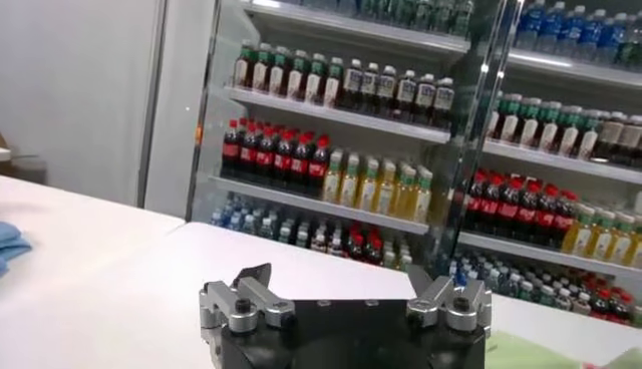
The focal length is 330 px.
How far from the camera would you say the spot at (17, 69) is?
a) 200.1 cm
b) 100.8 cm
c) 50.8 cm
a) 200.1 cm
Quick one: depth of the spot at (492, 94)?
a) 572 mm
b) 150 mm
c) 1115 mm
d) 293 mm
c) 1115 mm
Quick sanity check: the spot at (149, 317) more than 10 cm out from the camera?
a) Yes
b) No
a) Yes
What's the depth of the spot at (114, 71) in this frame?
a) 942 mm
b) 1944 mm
b) 1944 mm
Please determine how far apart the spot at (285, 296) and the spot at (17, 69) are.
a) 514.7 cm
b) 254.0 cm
b) 254.0 cm
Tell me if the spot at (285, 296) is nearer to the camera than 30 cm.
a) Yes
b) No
b) No
